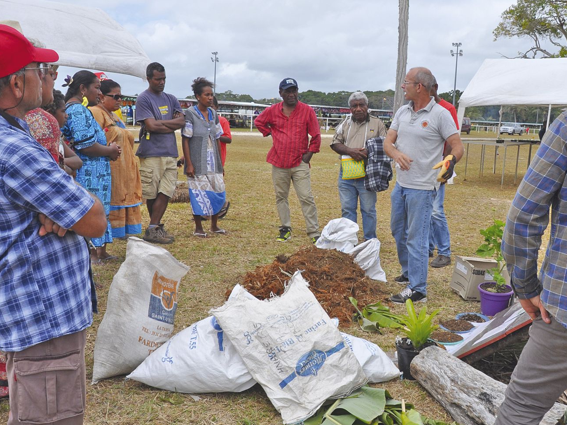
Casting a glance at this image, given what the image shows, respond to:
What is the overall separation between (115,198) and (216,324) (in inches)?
112

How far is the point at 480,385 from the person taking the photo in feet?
8.70

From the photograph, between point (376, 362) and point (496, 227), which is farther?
point (496, 227)

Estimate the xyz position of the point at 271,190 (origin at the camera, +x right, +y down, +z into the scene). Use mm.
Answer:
(-231, -456, 10736)

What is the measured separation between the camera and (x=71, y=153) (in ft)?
14.0

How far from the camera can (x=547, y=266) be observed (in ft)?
5.49

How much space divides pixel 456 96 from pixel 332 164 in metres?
50.5

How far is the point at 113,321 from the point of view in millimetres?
2987

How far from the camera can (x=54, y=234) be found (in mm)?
1643

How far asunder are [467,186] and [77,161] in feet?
35.8

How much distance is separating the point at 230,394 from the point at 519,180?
14.3m

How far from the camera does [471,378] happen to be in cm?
272

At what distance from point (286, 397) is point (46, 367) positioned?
136cm

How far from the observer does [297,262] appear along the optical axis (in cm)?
469

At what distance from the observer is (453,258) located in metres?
6.05

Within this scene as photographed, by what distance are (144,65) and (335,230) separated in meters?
4.67

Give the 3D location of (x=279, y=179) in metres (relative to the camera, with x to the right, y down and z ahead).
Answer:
(-0.04, -0.42, 6.48)

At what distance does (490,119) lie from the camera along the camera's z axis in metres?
57.1

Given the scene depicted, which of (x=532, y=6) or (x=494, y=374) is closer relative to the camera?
(x=494, y=374)

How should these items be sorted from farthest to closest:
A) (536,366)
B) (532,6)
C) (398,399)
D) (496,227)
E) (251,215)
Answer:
(532,6)
(251,215)
(496,227)
(398,399)
(536,366)

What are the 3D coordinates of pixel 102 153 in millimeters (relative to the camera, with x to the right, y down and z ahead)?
(-1596, -527, 4708)

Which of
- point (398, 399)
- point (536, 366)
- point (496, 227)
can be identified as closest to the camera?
point (536, 366)
